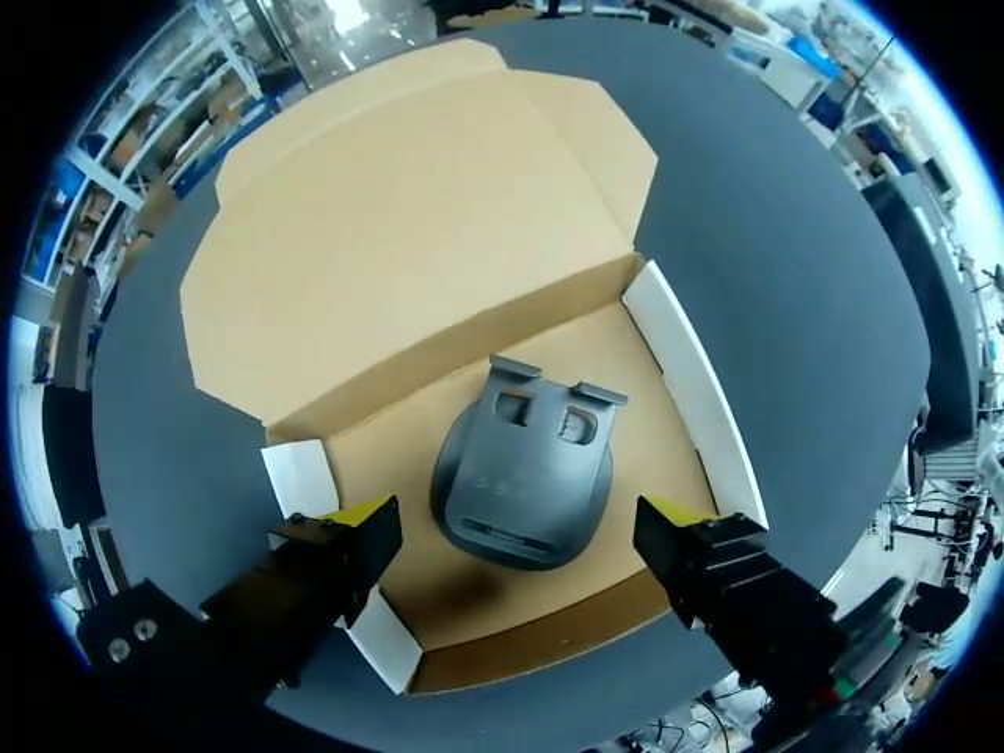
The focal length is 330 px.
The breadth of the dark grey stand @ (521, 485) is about 84 mm.
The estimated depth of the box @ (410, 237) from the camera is 126 mm.
